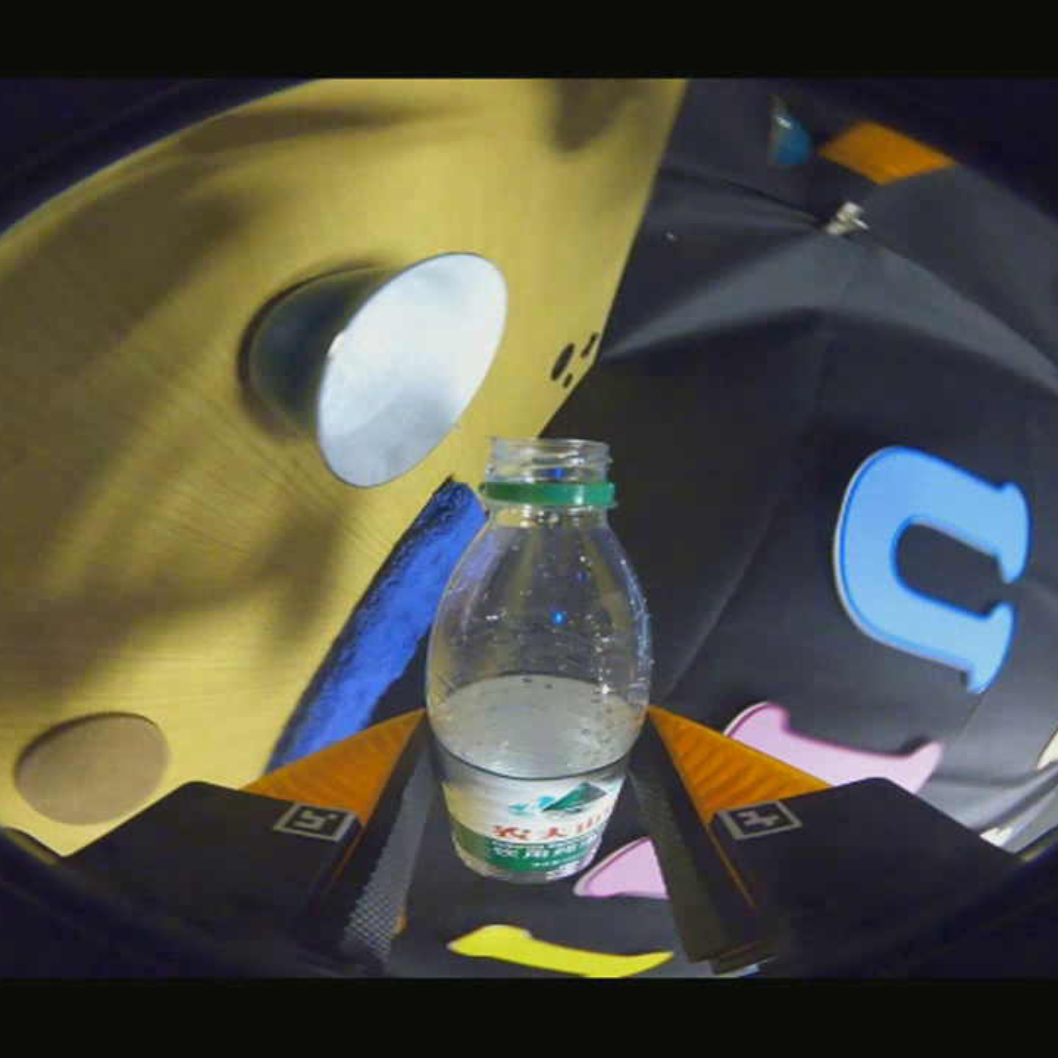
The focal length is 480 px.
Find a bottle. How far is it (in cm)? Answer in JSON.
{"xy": [541, 619], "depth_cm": 11.0}
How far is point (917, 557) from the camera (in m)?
0.429
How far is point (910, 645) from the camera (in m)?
0.392
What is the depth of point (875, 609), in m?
0.422
